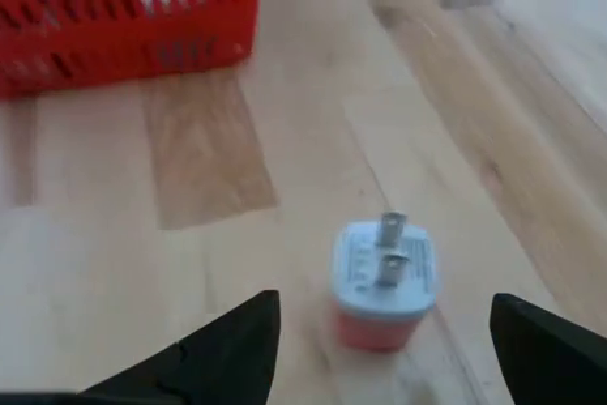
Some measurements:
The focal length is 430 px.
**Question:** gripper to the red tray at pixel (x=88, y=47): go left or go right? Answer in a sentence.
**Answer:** With respect to the fingers, the red tray at pixel (x=88, y=47) is located on the left.

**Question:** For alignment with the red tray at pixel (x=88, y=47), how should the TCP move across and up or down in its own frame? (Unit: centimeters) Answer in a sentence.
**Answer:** The sideways and vertical offset from the gripper's axis to the red tray at pixel (x=88, y=47) is 12.0 centimeters left and 6.8 centimeters up.

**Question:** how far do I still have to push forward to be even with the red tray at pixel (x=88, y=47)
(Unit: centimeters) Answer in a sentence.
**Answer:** Along where the gripper points, the separation between its tips and the red tray at pixel (x=88, y=47) is 9.6 centimeters.

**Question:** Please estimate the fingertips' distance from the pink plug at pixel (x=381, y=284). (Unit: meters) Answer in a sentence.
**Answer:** The distance from the fingertips to the pink plug at pixel (x=381, y=284) is 0.010 meters.

